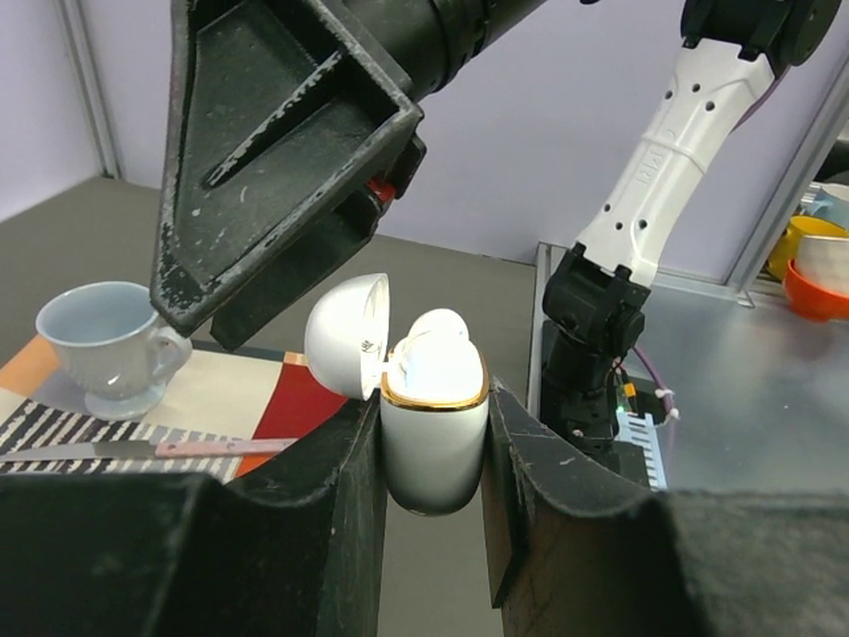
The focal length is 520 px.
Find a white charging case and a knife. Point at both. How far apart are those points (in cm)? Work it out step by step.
White charging case: at (431, 434), depth ≈ 10.0 cm
Knife: at (116, 450), depth ≈ 41.6 cm
Offset in the image plane ≈ 26.9 cm
Depth offset = 41.6 - 10.0 = 31.6 cm
Total distance = √(offset in the image plane² + depth offset²) = √(26.9² + 31.6²) = 41.5 cm
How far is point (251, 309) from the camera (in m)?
0.222
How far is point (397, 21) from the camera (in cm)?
17.6
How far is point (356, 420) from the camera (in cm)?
10.7
